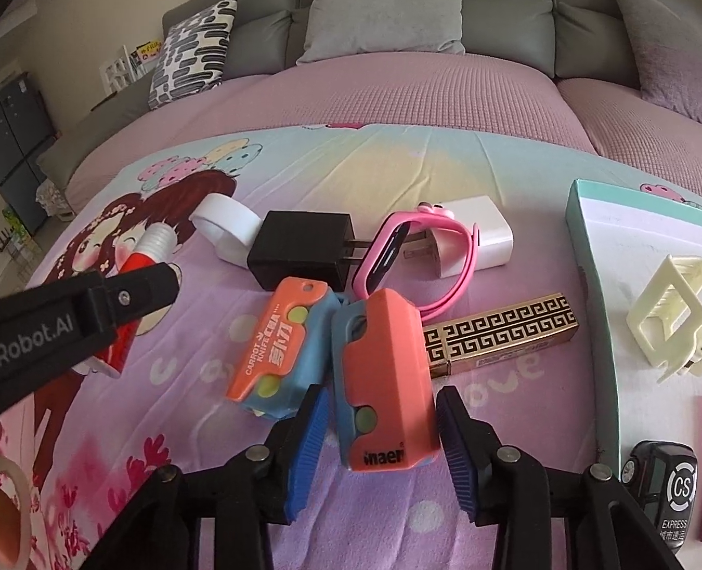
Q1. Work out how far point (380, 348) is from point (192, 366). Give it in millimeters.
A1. Looks like 114 mm.

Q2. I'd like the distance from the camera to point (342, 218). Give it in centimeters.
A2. Depth: 17.5 cm.

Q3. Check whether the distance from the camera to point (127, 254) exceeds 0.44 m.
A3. No.

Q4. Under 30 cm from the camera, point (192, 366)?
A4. Yes.

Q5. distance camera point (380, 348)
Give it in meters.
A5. It's roughly 0.116 m from the lens.

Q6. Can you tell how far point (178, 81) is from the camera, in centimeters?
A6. Somewhere near 79.7 cm.

